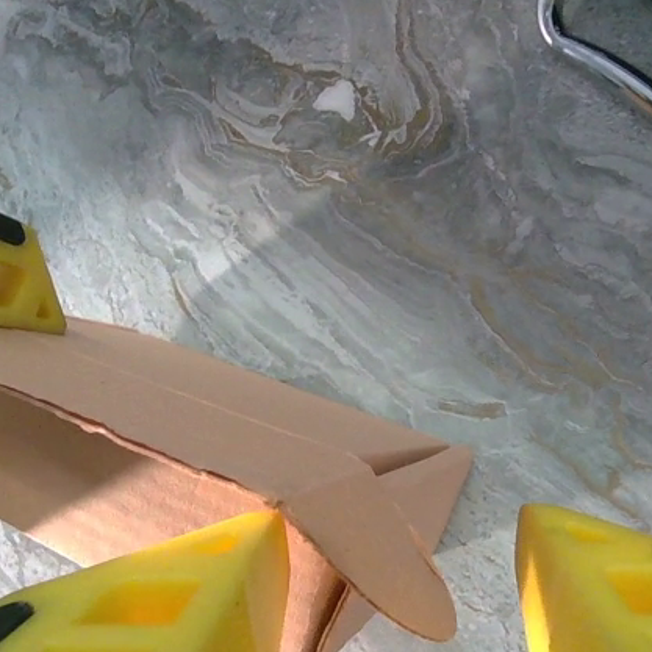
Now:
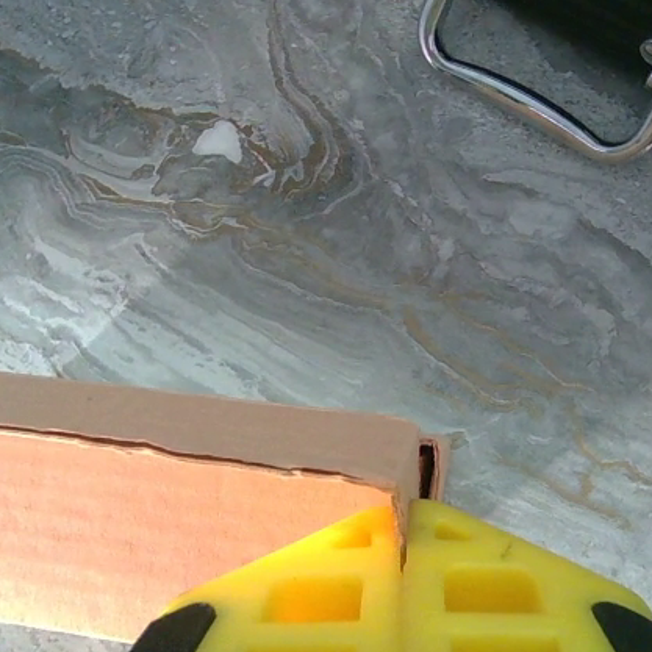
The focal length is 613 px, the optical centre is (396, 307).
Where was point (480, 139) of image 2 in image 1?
[582, 120]
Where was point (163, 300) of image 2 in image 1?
[265, 238]
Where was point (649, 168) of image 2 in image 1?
out of view
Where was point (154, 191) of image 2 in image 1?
[274, 139]
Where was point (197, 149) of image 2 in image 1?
[317, 104]
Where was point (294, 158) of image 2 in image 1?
[400, 121]
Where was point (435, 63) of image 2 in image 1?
[549, 38]
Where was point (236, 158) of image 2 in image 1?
[349, 116]
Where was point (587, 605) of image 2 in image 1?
on the gripper
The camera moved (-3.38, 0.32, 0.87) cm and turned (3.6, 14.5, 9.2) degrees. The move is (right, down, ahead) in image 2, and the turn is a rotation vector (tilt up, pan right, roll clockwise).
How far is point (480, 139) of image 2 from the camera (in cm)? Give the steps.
In image 1: (582, 120)
Lens distortion: small
Corrected for the turn = (582, 120) rotated by (-3.6, -14.5, -9.2) degrees = (393, 154)
Disparity in x = 393 - 480 = -87 px
Pixels from centre = 393 - 396 = -3 px
Depth = (focal length · move right - pixels from centre · move ahead) / disparity = (613 · (-3.38) - (-3) · 0.87) / (-87) = (-2071.94 - (-2.61)) / (-87) = -2069.33 / (-87) = 23.8 cm
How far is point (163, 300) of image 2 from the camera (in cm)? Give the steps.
In image 1: (265, 238)
Lens distortion: small
Corrected for the turn = (265, 238) rotated by (-3.6, -14.5, -9.2) degrees = (84, 309)
Disparity in x = 84 - 163 = -79 px
Pixels from centre = 84 - 396 = -312 px
Depth = (focal length · move right - pixels from centre · move ahead) / disparity = (613 · (-3.38) - (-312) · 0.87) / (-79) = (-2071.94 - (-271.44)) / (-79) = -1800.5 / (-79) = 22.8 cm
